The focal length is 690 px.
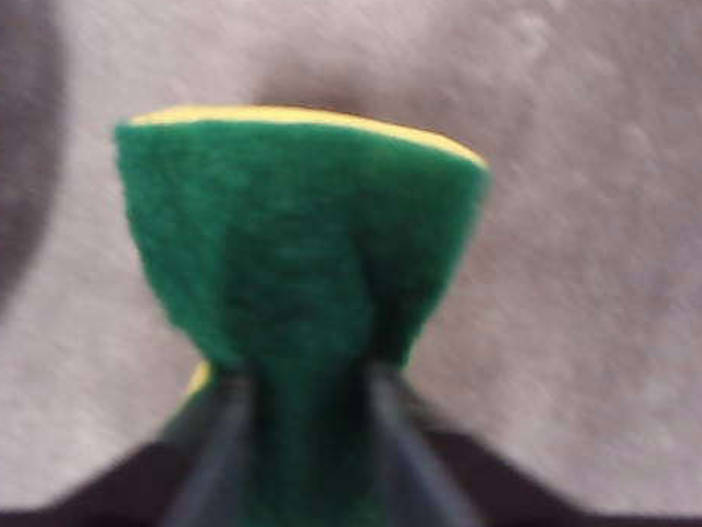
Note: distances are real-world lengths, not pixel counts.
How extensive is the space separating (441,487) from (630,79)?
0.126 metres

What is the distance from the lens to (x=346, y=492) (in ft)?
0.450

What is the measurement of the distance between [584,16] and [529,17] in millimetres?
13

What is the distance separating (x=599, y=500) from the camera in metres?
0.172

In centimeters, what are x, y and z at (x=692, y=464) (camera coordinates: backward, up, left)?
(-17.2, -4.8, -8.1)

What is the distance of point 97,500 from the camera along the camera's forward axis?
0.262 feet

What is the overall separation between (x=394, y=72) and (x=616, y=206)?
6.3cm

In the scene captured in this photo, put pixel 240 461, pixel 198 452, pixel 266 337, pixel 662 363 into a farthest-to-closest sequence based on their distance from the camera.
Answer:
pixel 662 363
pixel 266 337
pixel 240 461
pixel 198 452

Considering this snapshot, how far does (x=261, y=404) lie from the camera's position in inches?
5.23

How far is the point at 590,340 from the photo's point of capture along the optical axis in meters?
0.173

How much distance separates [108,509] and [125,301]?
0.339 ft

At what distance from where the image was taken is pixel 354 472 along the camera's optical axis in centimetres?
13.7

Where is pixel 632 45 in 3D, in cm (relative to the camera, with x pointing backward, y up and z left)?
(-17.3, 5.3, -6.8)

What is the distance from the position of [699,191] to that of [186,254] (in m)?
0.123

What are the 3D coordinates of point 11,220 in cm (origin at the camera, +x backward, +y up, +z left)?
(-17.4, 1.1, 8.7)

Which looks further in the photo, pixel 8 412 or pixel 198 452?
pixel 8 412

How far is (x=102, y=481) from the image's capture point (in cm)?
8.6

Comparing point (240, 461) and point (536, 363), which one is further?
point (536, 363)

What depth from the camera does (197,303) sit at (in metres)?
0.135

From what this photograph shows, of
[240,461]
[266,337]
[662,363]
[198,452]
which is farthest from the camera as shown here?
[662,363]

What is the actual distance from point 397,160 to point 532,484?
0.240 ft

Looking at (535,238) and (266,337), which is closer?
(266,337)

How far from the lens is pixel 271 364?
0.440 feet
